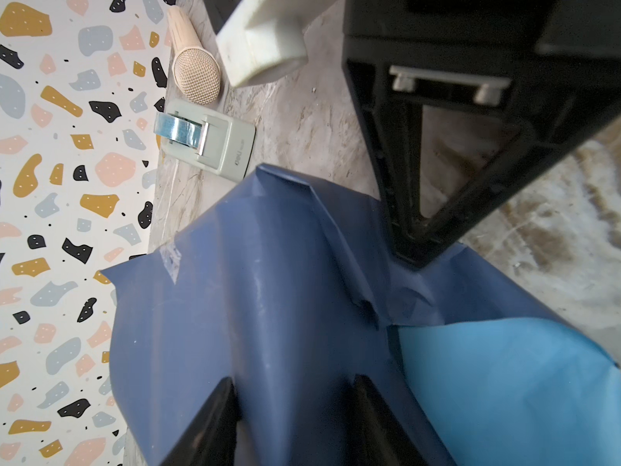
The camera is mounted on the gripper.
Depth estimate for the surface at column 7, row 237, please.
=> I'd estimate 37.2 centimetres.
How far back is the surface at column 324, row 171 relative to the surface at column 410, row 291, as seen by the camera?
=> Roughly 5.9 centimetres.
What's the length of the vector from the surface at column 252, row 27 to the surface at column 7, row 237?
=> That's roughly 51.9 centimetres.
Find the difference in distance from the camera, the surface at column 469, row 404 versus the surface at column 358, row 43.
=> Around 2.8 centimetres, I think.
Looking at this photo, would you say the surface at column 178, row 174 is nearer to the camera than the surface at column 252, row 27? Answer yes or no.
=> No
